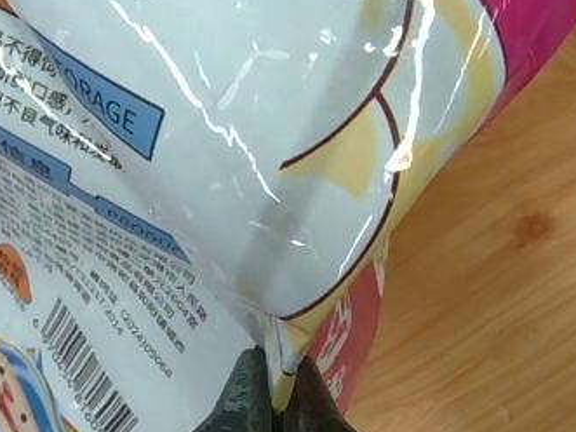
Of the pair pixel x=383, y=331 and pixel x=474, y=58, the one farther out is pixel x=383, y=331.
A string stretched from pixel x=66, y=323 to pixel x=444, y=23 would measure 113 mm.
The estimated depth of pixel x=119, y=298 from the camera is 164 mm.
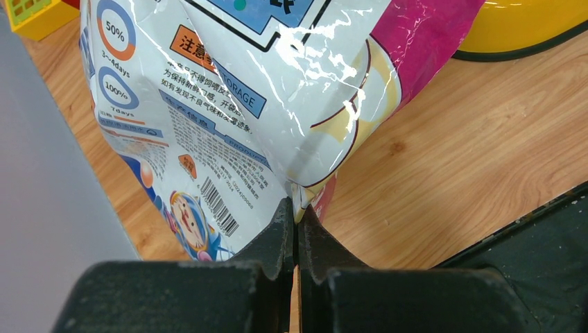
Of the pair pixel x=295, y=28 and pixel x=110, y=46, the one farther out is pixel x=110, y=46.
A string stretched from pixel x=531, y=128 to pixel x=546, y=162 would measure 33 mm.
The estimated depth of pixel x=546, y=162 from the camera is 266 mm.
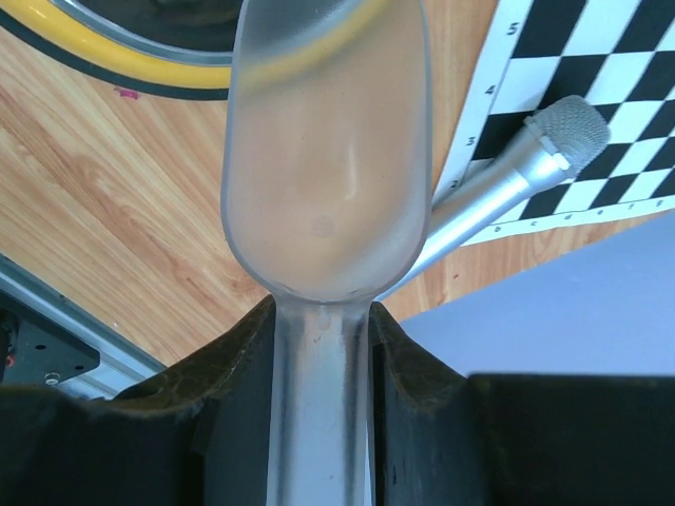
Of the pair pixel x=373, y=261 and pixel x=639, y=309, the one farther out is pixel x=639, y=309.
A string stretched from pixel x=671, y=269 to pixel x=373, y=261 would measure 512 mm.
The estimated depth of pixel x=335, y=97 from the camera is 134 mm.
